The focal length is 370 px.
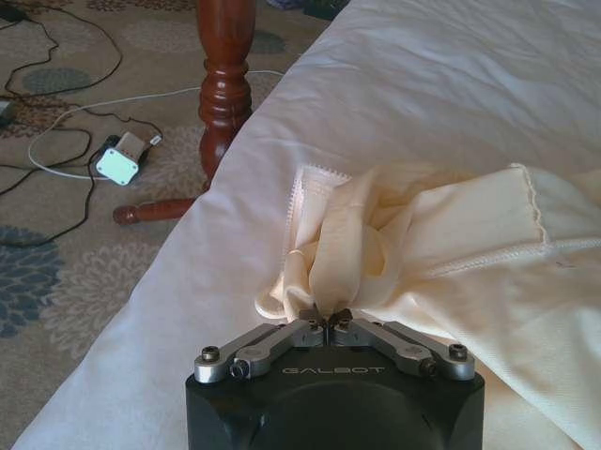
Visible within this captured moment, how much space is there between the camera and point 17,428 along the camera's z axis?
2.200 ft

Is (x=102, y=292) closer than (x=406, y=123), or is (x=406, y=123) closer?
(x=406, y=123)

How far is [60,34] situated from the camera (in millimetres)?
1759

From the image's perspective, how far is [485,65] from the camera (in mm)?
576

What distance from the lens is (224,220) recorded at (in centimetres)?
26.3

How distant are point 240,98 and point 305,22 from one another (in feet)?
6.946

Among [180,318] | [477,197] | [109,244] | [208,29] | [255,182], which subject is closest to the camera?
[180,318]

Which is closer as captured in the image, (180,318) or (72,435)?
(72,435)

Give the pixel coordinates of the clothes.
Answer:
(441, 254)

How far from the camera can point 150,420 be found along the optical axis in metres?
0.170

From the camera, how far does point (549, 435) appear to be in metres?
0.192

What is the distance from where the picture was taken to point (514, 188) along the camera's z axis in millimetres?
236

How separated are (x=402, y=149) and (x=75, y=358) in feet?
2.577

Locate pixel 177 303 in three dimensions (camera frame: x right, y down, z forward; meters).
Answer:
(-0.072, 0.043, 0.214)

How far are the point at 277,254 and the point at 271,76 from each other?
1766mm

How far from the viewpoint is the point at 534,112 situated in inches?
19.98

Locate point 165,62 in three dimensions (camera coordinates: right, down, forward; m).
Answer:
(-0.646, -0.791, 1.740)

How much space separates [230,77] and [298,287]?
550mm
